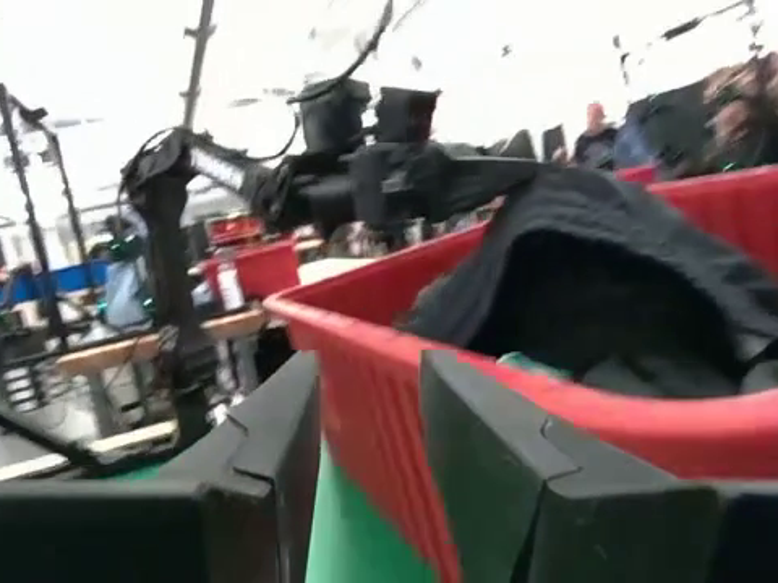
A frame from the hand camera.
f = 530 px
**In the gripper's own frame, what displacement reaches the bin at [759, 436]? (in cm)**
right by 10.7 cm, down by 2.8 cm, forward by 2.0 cm

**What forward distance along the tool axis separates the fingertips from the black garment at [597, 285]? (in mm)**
269 mm

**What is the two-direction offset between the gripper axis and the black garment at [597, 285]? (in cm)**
right by 19.7 cm, down by 7.5 cm

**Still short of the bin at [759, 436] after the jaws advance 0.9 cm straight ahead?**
yes

